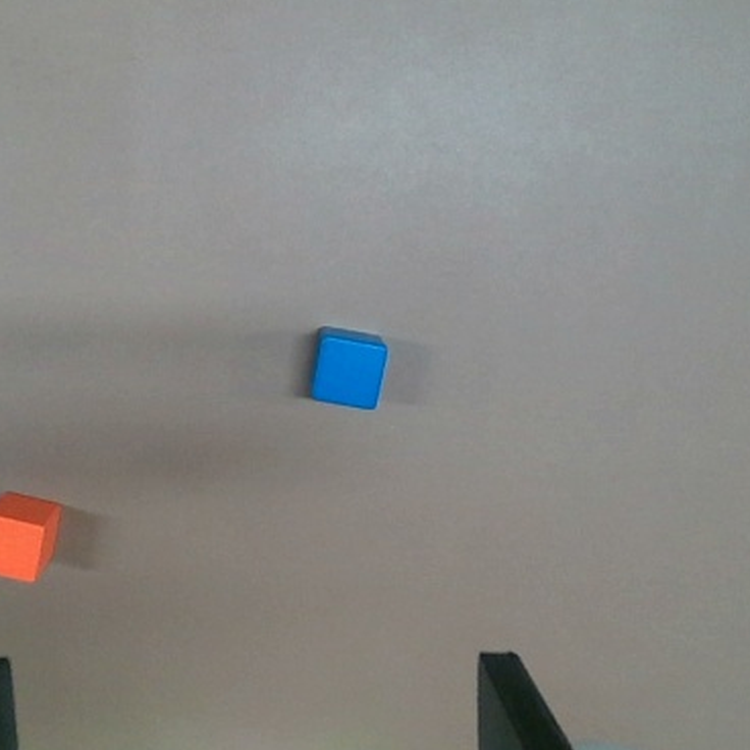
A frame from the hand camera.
1. Viewed from the camera, which direction does the blue block at column 349, row 357 move if it trades places with the orange block at column 19, row 528: left or right?
Left.
2. If this photo were flipped top to bottom, would the blue block at column 349, row 357 appear to the left or right of the orange block at column 19, row 528?
Right.
